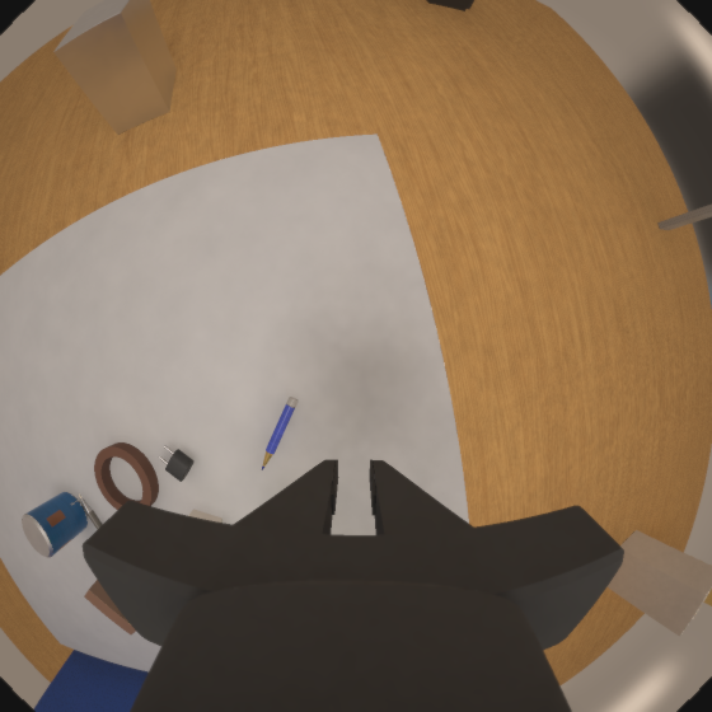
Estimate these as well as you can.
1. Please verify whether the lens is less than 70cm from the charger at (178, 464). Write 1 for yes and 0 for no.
1
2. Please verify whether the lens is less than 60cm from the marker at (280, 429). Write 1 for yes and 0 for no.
1
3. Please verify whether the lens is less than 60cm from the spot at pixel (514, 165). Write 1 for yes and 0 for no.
0
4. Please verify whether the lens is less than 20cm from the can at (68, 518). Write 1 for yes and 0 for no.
0
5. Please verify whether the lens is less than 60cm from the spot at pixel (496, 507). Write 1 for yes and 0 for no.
0
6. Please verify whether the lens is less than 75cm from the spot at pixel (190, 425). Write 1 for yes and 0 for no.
1
